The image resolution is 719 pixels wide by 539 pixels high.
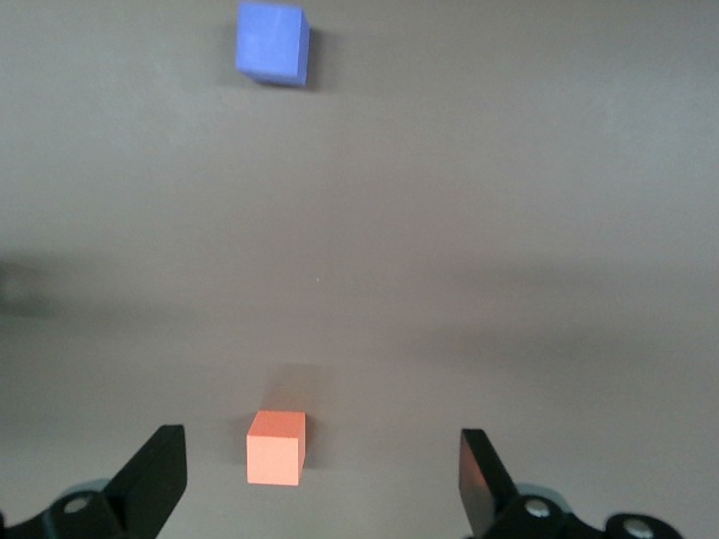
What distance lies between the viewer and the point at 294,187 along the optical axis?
20.76 inches

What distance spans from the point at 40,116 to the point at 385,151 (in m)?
0.387

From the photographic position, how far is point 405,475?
0.611 meters

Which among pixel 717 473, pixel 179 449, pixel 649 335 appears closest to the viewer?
pixel 179 449

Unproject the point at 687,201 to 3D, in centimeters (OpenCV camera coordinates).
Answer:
(37.0, -7.6, 52.3)

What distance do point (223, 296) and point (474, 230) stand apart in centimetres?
30.5

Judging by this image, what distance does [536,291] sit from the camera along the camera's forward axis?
1.806 ft

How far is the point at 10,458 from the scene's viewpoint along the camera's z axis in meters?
0.614

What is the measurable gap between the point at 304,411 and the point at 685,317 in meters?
0.477

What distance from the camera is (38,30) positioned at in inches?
19.42

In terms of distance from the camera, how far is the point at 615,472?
603mm

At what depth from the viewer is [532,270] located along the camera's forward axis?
545 mm

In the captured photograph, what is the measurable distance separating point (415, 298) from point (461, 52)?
10.84 inches

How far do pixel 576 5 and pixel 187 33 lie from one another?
0.409 metres

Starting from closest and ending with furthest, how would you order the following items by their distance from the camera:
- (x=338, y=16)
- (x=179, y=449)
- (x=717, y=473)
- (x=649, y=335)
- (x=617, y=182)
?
(x=179, y=449) < (x=338, y=16) < (x=617, y=182) < (x=649, y=335) < (x=717, y=473)

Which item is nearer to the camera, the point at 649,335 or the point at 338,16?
the point at 338,16

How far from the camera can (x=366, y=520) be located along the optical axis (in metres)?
0.628

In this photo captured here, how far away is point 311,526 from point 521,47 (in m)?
0.647

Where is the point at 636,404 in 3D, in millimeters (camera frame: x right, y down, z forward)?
(347, 169, 581)

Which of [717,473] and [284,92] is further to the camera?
[717,473]

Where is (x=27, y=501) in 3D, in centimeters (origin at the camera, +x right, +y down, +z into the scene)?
(-45.2, 31.5, 62.9)

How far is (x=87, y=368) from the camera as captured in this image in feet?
1.913

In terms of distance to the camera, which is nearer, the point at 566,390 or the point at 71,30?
the point at 71,30
